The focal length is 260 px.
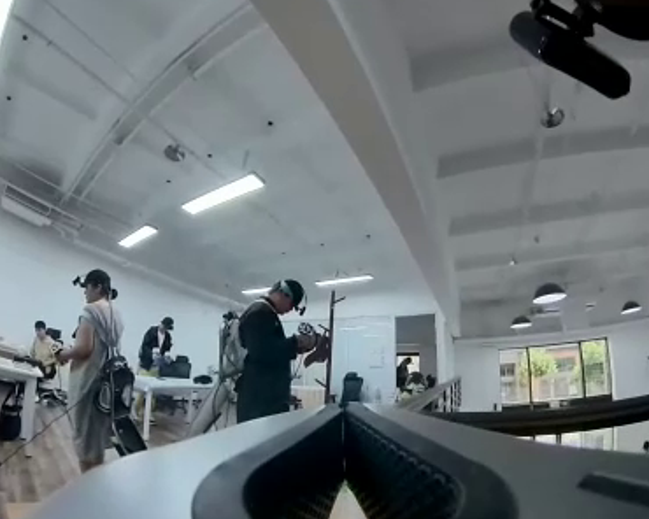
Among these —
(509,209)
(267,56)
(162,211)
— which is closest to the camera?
(267,56)

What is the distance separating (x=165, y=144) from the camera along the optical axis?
2790 mm

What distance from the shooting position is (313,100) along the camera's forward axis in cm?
232.0

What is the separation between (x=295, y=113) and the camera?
246.1 cm

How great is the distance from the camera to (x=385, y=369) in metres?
4.873

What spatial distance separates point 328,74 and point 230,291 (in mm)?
6366

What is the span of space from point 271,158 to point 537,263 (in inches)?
206.37

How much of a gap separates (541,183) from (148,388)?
19.143 ft

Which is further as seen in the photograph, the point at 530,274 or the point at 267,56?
the point at 530,274

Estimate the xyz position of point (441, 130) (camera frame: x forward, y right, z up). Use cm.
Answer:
(262.4, 125.7, 144.3)

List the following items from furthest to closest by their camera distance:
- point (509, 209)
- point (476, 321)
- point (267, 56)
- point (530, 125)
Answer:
1. point (476, 321)
2. point (509, 209)
3. point (530, 125)
4. point (267, 56)

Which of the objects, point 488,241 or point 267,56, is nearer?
point 267,56

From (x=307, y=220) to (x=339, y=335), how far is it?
2.612 meters

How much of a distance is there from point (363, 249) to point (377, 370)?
245.8 centimetres

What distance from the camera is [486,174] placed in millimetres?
3037

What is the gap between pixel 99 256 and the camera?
435.4 centimetres

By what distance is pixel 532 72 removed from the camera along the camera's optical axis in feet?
5.352

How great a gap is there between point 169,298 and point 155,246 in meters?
1.201

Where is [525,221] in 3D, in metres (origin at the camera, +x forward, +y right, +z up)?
(3.595, 3.209, 0.664)

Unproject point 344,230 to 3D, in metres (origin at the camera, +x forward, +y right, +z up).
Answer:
(4.631, 0.351, 0.513)

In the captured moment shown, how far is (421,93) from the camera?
2.222 meters

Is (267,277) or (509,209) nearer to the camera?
(509,209)

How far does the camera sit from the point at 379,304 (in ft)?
17.709
